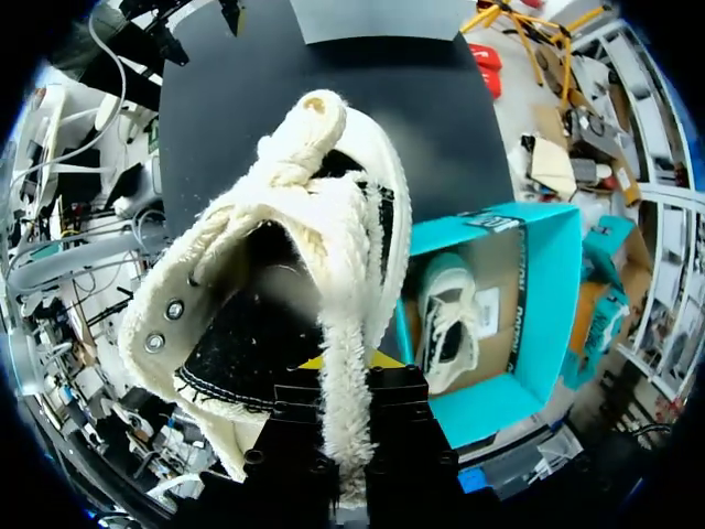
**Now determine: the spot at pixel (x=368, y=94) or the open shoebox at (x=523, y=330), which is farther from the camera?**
The open shoebox at (x=523, y=330), by depth.

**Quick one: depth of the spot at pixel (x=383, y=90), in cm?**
Somewhere near 31.3 cm.

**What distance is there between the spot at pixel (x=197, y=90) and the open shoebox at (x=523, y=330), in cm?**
About 83.5 cm apart.

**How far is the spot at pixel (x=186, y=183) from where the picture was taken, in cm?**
Depth: 34.8 cm.

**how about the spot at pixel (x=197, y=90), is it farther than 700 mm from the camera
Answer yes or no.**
No

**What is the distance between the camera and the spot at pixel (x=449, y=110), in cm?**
Depth: 31.8 cm.

